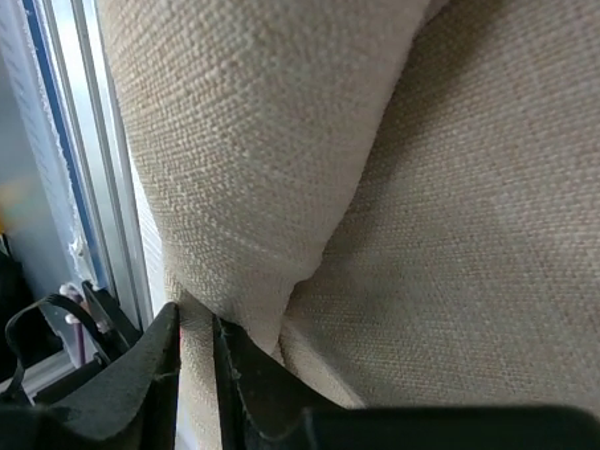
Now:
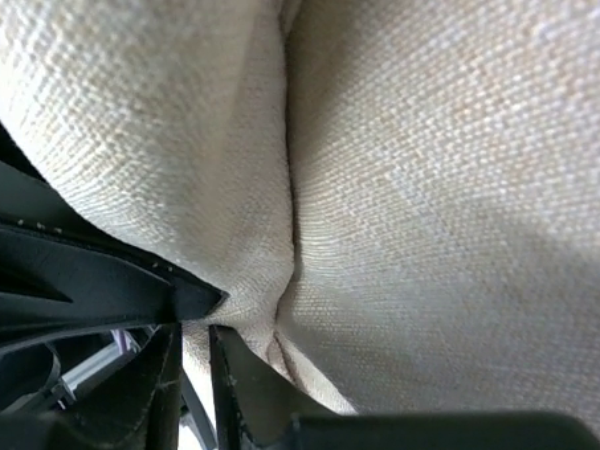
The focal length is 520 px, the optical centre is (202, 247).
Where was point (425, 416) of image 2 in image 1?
on the gripper
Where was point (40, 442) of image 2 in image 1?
on the gripper
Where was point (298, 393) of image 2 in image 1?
on the gripper
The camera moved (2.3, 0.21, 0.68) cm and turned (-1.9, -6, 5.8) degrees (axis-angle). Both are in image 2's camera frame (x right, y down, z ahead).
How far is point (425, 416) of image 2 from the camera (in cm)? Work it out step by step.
Same point in image 1: it moves with the camera, so can't triangulate
Depth by eye ≈ 3.3 cm
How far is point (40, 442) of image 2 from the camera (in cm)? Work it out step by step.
Same point in image 1: it moves with the camera, so can't triangulate
Depth by eye ≈ 3.7 cm
